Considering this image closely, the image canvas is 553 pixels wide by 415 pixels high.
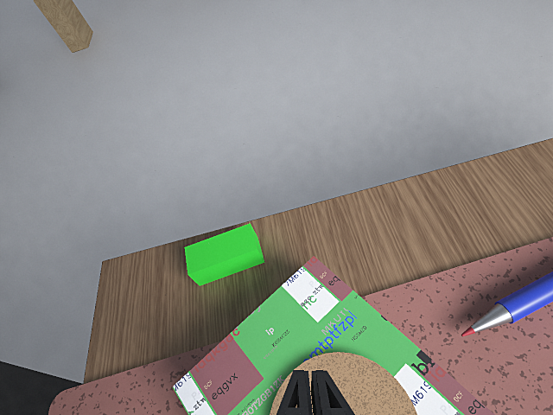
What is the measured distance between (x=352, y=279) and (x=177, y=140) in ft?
4.420

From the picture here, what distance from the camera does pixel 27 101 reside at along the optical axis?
2021mm

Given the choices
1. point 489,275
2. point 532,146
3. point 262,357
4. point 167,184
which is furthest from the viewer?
point 167,184

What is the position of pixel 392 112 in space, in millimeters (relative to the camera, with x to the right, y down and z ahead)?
(422, -344, 1307)

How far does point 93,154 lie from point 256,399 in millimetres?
1616

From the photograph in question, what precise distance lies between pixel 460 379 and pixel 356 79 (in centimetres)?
139.8

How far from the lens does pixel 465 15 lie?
1537 millimetres

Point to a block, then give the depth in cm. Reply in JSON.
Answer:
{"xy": [223, 255], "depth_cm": 30.6}

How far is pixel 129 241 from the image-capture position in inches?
49.16

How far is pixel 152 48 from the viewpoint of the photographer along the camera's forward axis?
2.031 m

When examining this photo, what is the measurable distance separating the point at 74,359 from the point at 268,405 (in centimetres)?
105.0

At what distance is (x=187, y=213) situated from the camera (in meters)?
1.261

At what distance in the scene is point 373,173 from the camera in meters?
1.171

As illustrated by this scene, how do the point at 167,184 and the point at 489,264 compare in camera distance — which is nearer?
the point at 489,264

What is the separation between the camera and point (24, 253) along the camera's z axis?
1335mm

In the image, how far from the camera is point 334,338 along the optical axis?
0.237 m

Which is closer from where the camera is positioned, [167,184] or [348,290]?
[348,290]

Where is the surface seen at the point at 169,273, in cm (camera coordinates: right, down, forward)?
(-10.0, 6.2, 33.8)
